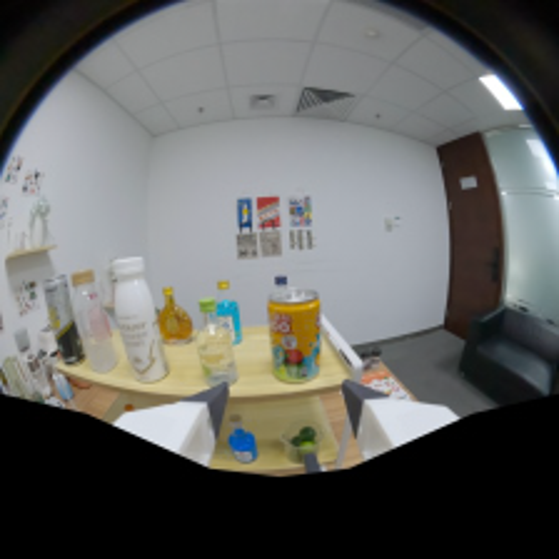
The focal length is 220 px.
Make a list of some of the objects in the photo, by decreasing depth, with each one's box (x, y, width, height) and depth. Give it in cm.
- amber glass bottle: [160, 287, 32, 57], 31.4 cm
- light blue liquid bottle: [217, 280, 25, 64], 31.2 cm
- green fruit: [299, 427, 18, 17], 26.4 cm
- light blue liquid bottle: [230, 414, 27, 50], 24.1 cm
- clear plastic container: [280, 419, 44, 45], 24.0 cm
- clear bottle with green cap: [197, 297, 40, 90], 20.6 cm
- yellow beverage can: [267, 287, 55, 95], 20.2 cm
- white bottle: [112, 257, 58, 125], 19.6 cm

